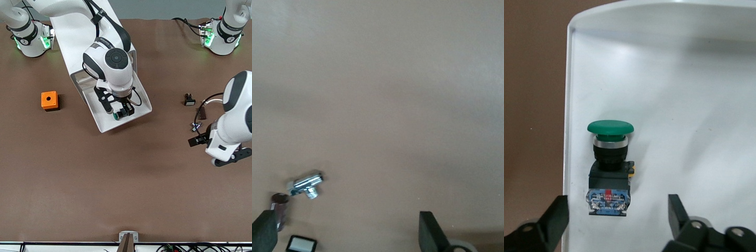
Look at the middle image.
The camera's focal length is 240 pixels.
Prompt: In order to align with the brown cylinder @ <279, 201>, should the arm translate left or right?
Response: Left

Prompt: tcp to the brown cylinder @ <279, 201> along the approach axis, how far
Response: 22.8 centimeters

